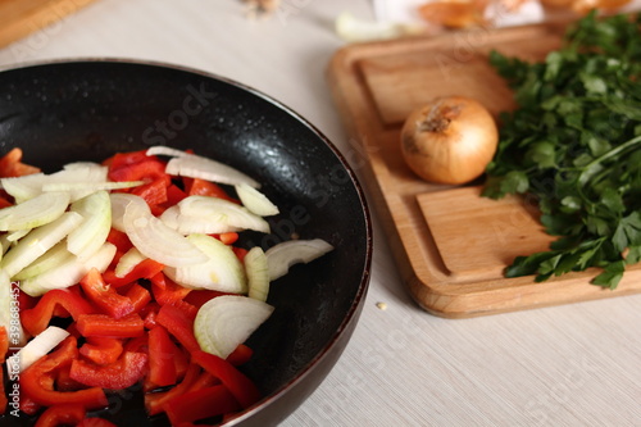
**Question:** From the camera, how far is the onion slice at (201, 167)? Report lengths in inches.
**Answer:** About 25.6 in from the camera.

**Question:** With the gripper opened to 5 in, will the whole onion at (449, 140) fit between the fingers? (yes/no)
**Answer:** Yes

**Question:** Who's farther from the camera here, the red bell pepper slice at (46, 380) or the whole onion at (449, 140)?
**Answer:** That would be the whole onion.

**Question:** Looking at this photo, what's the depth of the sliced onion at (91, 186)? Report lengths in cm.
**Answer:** The camera is 62.6 cm from the sliced onion at (91, 186).

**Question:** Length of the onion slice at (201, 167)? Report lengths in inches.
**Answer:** 2.7 in or so.

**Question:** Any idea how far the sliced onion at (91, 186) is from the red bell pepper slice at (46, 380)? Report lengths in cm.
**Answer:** That's roughly 12.3 cm.

